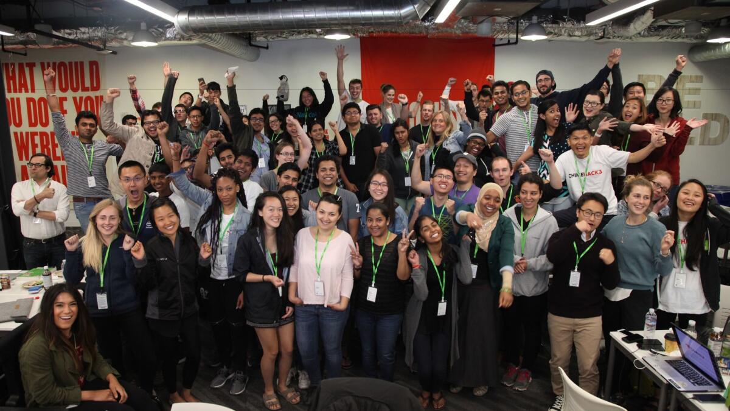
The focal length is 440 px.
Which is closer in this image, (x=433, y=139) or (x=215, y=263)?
(x=215, y=263)

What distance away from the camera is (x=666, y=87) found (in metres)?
3.99

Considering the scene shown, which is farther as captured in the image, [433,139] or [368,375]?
[433,139]

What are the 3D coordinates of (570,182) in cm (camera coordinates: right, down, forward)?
(169, -19, 366)

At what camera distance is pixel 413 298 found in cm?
302

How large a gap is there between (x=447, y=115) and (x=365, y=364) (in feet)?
8.66

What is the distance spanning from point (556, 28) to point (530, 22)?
1.45ft

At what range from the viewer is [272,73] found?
8727mm

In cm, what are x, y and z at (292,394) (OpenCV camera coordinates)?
(-53, 138, 325)

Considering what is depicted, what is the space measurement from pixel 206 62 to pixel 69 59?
110 inches

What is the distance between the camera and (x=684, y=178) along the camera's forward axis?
9266mm

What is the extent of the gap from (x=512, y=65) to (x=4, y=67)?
10191mm

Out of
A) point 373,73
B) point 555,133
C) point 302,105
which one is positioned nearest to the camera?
point 555,133

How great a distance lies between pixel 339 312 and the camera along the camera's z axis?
3.00 meters

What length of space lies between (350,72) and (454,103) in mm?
2946

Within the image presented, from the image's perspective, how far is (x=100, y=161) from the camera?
14.4 ft

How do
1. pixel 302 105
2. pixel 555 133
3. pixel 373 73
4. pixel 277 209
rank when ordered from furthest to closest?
pixel 373 73 > pixel 302 105 > pixel 555 133 > pixel 277 209

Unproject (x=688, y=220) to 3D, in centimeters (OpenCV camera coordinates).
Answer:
(224, 10, 307)

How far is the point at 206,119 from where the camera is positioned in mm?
6430

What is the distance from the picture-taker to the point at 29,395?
2.31 metres

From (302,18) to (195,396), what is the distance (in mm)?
4672

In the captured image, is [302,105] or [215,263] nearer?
[215,263]

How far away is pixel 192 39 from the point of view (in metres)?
6.97
